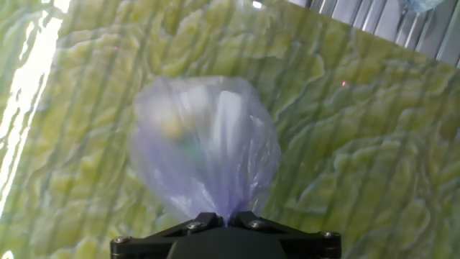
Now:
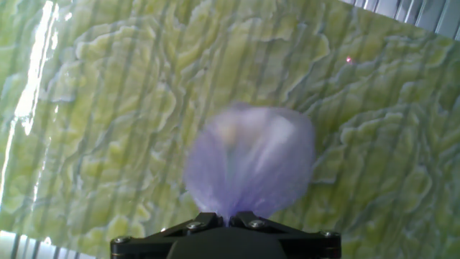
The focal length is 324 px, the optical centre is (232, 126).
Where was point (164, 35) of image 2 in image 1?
[148, 46]
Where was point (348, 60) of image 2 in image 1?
[344, 82]
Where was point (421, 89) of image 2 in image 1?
[421, 117]
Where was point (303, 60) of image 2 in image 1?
[296, 79]
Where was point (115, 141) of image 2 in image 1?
[88, 156]
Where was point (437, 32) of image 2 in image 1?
[438, 58]
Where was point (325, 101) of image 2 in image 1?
[318, 125]
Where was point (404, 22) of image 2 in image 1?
[404, 47]
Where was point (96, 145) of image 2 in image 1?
[67, 159]
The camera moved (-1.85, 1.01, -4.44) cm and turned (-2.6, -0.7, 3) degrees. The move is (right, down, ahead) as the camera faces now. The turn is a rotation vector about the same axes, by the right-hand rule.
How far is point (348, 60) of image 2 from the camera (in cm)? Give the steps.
In image 1: (344, 82)
Lens distortion: small
With the camera's turn undone = (344, 82) rotated by (2.6, 0.7, -3) degrees = (346, 61)
Shift in x = 346 - 348 = -2 px, too small to triangulate
Estimated depth: about 60.0 cm
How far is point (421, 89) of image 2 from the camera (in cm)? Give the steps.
In image 1: (421, 117)
Lens distortion: small
With the camera's turn undone = (421, 117) rotated by (2.6, 0.7, -3) degrees = (426, 92)
Shift in x = 426 - 421 = 5 px, too small to triangulate
Estimated depth: about 60.9 cm
